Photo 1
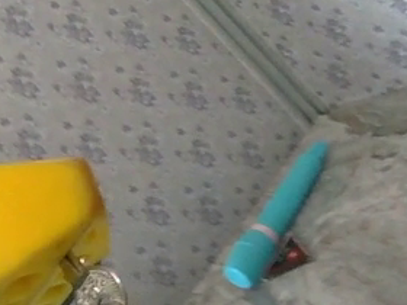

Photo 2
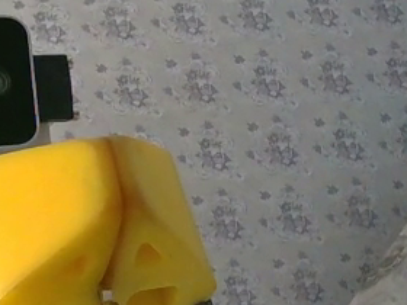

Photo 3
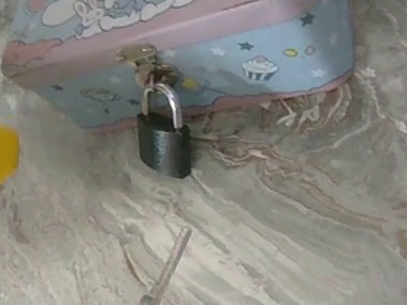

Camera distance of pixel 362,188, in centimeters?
25.8 cm
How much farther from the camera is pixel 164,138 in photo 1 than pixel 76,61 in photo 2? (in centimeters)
14.8 cm
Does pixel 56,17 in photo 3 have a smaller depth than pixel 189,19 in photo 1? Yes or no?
Yes
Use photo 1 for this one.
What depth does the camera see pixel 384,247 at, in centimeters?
56.7 cm
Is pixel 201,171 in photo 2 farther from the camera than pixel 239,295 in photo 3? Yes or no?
Yes
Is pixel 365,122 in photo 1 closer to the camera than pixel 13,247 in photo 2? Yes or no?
No
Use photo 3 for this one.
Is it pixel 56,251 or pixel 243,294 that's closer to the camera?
Pixel 243,294
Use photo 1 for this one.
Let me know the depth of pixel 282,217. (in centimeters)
70.4 cm
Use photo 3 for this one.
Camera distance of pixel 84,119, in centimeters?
34.0 cm
